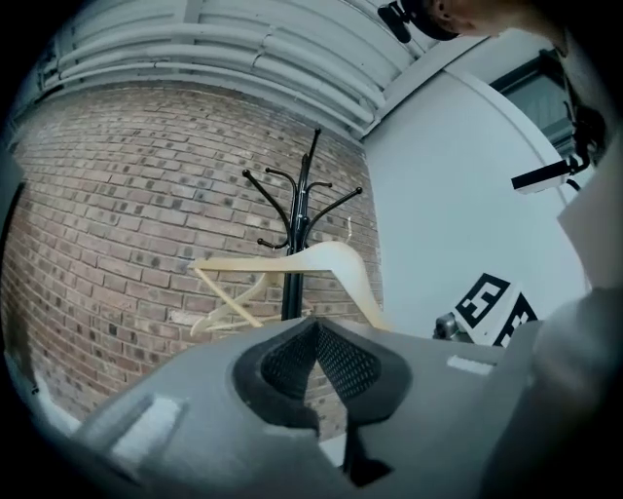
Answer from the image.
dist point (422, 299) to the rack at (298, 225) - 73 centimetres
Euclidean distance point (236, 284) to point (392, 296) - 83 centimetres
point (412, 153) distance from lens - 79 centimetres
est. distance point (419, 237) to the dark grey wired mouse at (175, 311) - not found
